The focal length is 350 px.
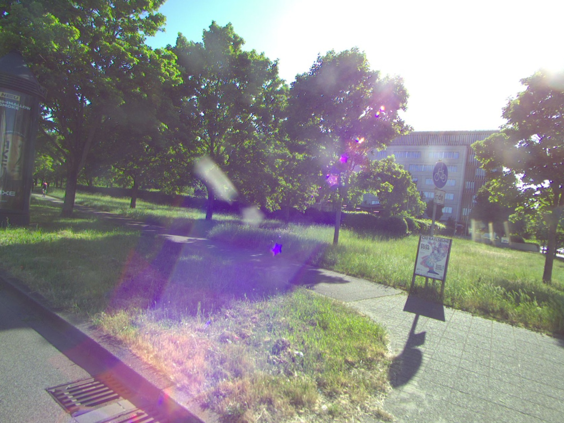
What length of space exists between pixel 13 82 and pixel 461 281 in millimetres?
13409

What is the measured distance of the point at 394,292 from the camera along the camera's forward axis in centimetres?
729

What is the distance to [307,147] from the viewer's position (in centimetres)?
1562

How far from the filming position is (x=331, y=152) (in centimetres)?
1859

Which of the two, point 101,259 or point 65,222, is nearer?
point 101,259

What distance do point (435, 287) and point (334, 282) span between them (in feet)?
6.99

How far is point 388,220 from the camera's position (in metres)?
36.8

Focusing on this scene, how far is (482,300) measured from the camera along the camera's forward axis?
664cm

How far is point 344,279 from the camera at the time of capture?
8152 millimetres

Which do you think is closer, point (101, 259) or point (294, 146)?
point (101, 259)

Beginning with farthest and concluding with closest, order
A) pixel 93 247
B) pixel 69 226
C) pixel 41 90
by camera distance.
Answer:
pixel 69 226 → pixel 41 90 → pixel 93 247

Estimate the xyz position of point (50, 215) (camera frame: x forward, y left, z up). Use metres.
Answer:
(16.32, 10.59, -0.20)

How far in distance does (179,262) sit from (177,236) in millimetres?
6752

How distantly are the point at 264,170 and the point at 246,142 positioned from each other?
8.34ft

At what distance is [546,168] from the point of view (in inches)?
496

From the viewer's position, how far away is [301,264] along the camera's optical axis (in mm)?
9592

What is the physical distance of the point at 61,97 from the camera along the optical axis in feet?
44.9

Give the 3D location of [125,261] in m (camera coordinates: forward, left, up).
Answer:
(6.69, 2.97, -0.91)

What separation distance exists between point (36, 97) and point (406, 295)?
12057mm

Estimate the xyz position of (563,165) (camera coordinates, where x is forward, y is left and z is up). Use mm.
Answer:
(11895, -9856, 1545)

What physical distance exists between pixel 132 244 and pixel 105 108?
9.30 m

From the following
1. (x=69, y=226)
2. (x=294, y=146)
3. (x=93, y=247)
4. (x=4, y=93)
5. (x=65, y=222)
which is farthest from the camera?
(x=294, y=146)

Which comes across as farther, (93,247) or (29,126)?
(29,126)
